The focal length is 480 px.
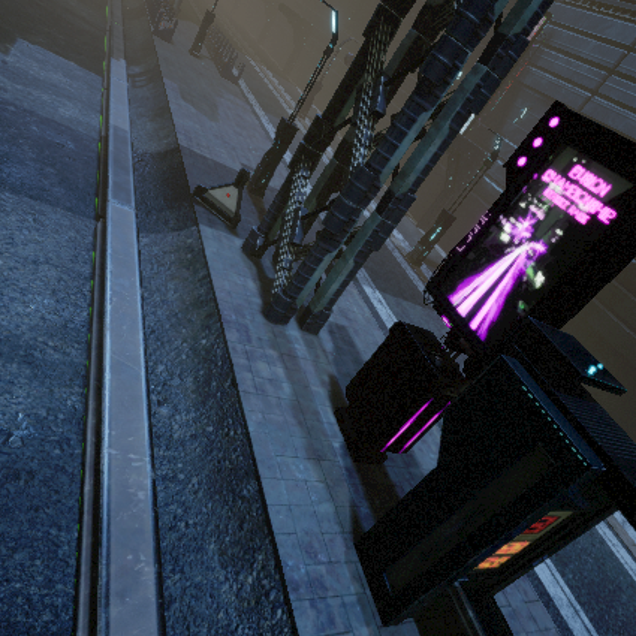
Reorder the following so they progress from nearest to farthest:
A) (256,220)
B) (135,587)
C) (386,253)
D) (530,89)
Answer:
(135,587), (256,220), (386,253), (530,89)

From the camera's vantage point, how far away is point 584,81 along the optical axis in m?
20.8

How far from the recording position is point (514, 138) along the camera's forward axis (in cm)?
2343

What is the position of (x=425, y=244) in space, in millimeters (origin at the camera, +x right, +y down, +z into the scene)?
(4355, -2954, 19365)

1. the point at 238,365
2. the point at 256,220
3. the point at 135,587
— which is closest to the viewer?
the point at 135,587

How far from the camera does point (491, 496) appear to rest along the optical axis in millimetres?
5321

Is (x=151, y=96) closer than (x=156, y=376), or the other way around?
(x=156, y=376)

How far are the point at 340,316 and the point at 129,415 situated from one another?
6508mm

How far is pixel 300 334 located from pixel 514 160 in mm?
5428

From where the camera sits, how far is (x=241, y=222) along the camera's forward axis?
13449 millimetres

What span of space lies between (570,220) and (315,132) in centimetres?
606

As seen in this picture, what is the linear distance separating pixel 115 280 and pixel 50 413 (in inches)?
114

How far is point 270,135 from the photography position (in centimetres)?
2357

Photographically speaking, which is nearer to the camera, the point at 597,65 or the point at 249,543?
the point at 249,543

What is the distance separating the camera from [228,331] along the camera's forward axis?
29.8 feet

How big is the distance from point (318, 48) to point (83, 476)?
45.8 metres

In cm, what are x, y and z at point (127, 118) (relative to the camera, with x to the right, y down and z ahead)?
(-619, -648, 1578)

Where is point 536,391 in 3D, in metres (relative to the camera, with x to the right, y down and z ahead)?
(2.43, 0.82, 5.30)

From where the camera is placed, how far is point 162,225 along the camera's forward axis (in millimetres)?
12443

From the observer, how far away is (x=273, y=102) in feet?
102

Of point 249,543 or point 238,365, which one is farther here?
point 238,365

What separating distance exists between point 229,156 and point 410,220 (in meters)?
12.4

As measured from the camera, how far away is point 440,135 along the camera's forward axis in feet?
27.8
